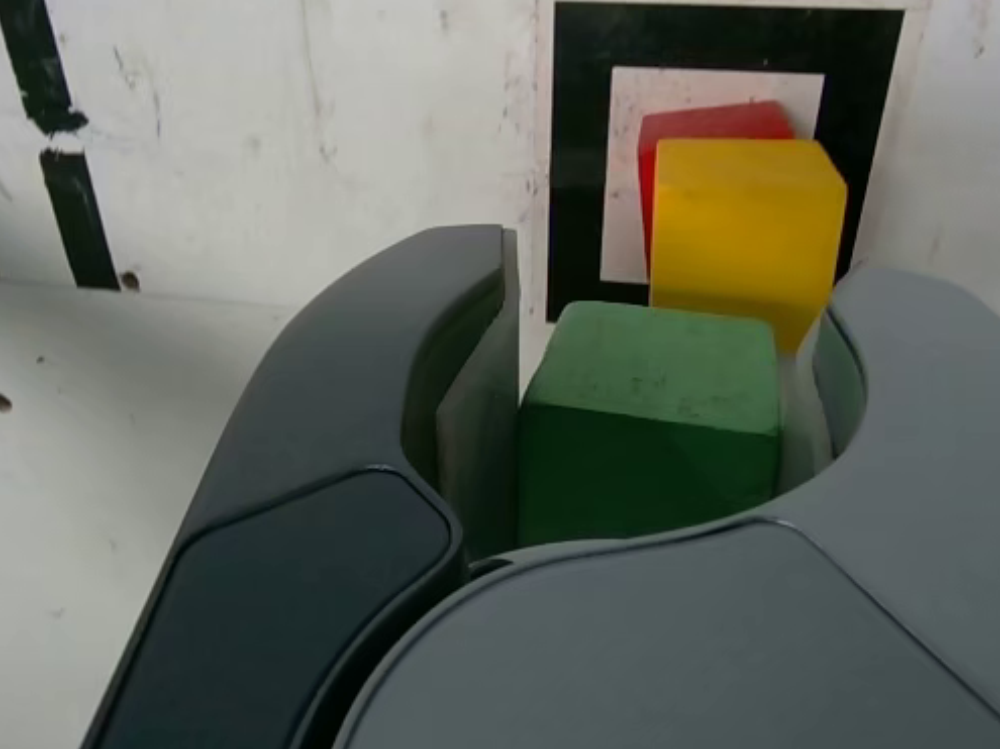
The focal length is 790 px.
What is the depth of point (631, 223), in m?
0.256
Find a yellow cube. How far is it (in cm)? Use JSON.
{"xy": [746, 210], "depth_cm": 15.9}
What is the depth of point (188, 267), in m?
0.300
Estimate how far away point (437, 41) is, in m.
0.242
